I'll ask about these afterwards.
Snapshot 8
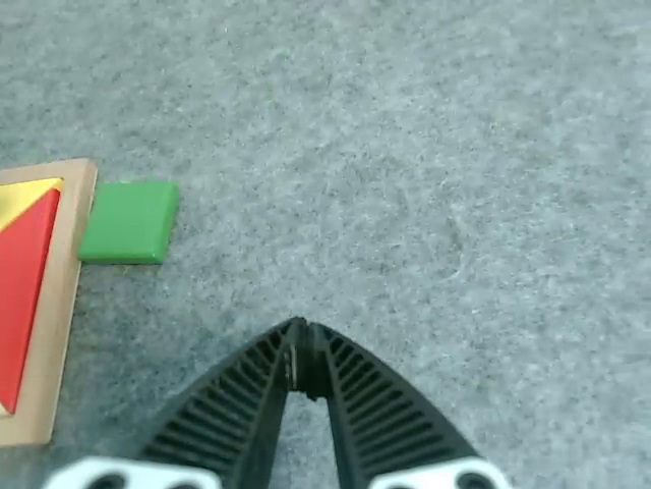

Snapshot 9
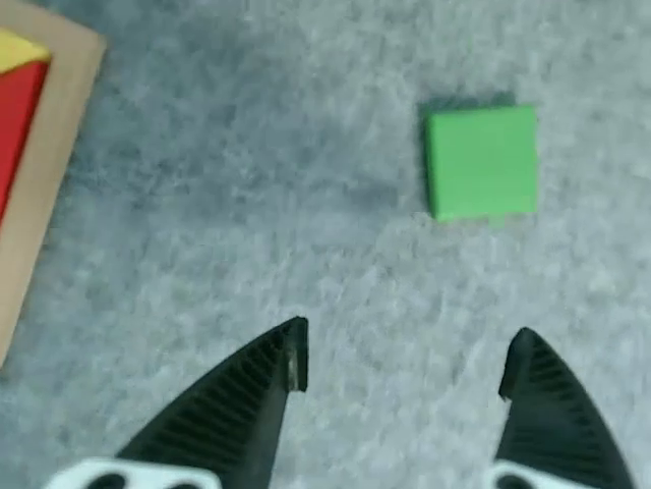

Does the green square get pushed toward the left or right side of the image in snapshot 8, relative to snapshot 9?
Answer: left
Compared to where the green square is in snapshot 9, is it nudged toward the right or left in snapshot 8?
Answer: left
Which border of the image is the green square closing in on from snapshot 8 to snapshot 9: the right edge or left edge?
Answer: right edge
